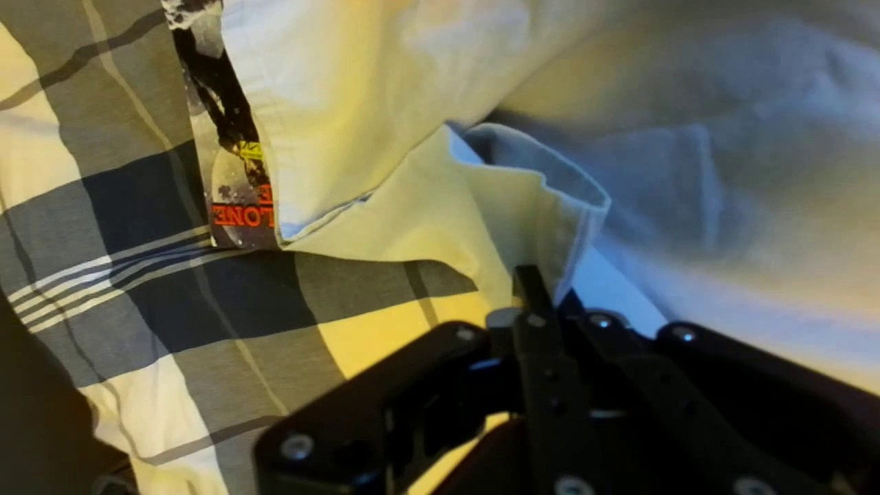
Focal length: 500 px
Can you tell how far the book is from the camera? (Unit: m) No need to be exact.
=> 0.33 m.
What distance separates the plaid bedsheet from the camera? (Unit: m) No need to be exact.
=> 0.40 m.
